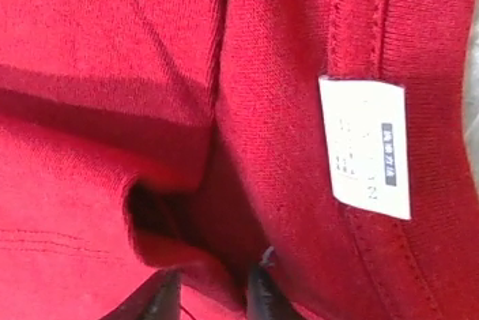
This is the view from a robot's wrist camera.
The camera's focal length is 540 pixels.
which way does the small white tag need to move to get to the red cloth at (52, 85)? left or right?
left
Is the small white tag over 40 mm wide?
no
